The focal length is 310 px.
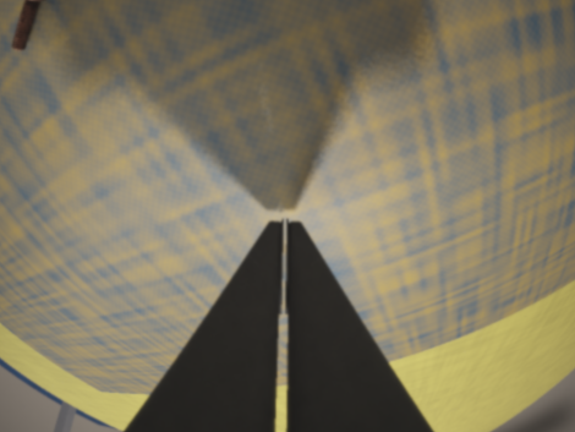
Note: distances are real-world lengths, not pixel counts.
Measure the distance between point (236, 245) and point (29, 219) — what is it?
9.0cm

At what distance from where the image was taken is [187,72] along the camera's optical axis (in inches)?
2.75

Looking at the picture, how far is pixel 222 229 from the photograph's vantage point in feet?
0.34

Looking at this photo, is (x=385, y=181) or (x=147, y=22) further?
(x=385, y=181)

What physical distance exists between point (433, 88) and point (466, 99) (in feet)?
0.04

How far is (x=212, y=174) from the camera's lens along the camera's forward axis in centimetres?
8.9

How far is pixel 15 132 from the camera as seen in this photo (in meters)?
0.08

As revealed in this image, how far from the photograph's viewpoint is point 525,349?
0.21 meters

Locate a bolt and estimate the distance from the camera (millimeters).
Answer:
(28, 12), 49 millimeters

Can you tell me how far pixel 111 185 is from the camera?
0.298ft

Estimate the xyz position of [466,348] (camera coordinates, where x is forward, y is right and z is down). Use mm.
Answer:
(183, 125, 95)

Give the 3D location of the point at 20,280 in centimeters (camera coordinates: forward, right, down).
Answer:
(12.9, -14.9, 4.1)

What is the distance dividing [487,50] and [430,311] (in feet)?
0.40

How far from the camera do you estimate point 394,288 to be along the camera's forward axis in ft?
0.42

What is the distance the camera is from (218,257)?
0.11 m
